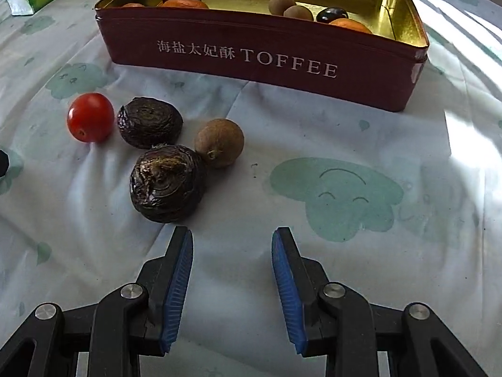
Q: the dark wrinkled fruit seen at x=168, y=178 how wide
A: 3.5 cm
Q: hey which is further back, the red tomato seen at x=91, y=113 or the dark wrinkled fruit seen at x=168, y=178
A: the red tomato
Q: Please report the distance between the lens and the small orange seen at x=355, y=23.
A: 17.6 cm
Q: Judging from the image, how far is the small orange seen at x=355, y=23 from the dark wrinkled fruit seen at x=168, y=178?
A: 16.3 cm
